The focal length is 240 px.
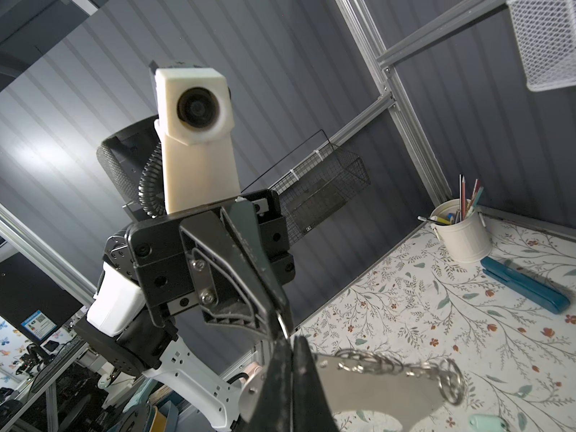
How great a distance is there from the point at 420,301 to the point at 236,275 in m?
0.609

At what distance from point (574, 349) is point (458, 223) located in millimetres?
248

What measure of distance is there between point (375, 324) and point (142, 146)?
62.3cm

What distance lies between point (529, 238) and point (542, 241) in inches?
0.90

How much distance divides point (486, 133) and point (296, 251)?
57.4cm

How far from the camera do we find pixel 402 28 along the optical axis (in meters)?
0.563

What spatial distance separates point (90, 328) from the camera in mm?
378

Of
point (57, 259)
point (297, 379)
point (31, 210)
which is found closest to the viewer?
point (297, 379)

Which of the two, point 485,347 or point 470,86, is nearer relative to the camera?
point 485,347

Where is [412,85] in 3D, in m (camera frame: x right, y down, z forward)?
(0.342, -0.336, 0.649)

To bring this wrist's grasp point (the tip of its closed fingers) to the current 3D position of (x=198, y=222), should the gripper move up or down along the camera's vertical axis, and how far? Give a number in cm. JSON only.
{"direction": "up", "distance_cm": 4.5}

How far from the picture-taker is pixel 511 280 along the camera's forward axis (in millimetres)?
460

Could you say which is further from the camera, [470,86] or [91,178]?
[91,178]

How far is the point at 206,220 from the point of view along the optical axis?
0.140 m

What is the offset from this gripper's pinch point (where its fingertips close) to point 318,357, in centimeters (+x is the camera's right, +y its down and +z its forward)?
(1.5, 1.8, 2.8)

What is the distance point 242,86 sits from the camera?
0.640 metres

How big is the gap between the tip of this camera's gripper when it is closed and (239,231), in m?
0.061

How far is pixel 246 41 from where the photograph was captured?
0.617 meters

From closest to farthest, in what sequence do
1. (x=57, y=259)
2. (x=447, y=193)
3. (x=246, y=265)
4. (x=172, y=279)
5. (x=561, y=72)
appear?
(x=246, y=265) < (x=172, y=279) < (x=561, y=72) < (x=57, y=259) < (x=447, y=193)

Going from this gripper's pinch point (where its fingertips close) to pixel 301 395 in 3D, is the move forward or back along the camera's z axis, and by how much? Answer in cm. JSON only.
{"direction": "back", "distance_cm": 2.9}

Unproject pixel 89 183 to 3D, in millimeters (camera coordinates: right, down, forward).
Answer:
(-515, -81, 639)

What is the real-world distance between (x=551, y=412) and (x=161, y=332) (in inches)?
23.64

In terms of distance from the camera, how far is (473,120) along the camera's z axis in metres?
0.553

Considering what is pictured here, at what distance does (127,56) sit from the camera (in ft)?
1.918

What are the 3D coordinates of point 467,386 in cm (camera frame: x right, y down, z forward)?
(30.6, 27.3, 41.3)

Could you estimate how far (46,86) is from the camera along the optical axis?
0.575 m

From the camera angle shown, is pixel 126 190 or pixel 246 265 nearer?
pixel 246 265
